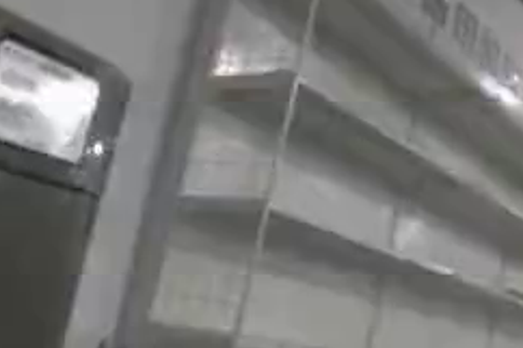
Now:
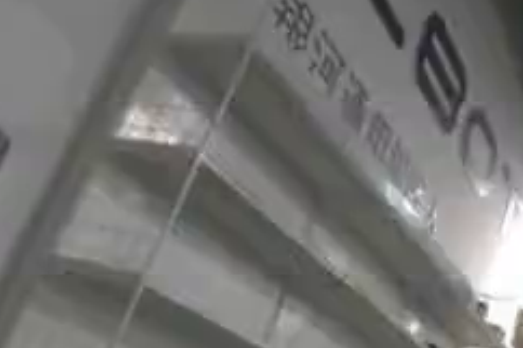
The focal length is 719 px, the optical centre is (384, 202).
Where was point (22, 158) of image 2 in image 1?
[136, 111]
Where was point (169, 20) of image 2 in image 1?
out of view
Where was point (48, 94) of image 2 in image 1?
[146, 46]
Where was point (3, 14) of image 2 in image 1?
out of view
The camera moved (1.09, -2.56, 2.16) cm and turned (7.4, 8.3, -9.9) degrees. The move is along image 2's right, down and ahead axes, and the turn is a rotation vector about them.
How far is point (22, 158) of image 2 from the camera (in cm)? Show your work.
In image 1: (136, 111)
Lens distortion: small
Without the rotation = (136, 111) rotated by (-7.4, -8.3, 9.9) degrees = (29, 149)
Parallax in y = 149 - 158 = -9 px, too small to triangulate
Depth ≈ 174.6 cm
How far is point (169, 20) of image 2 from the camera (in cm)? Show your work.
In image 1: out of view, so can't triangulate
Depth ≈ 205.5 cm
